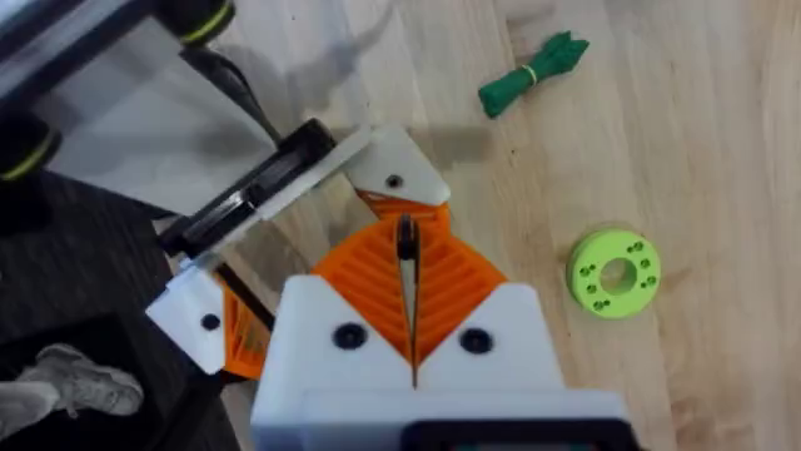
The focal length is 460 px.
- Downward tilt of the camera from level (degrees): 78
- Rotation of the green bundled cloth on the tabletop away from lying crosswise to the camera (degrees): 35
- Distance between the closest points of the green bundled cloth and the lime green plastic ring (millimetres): 146
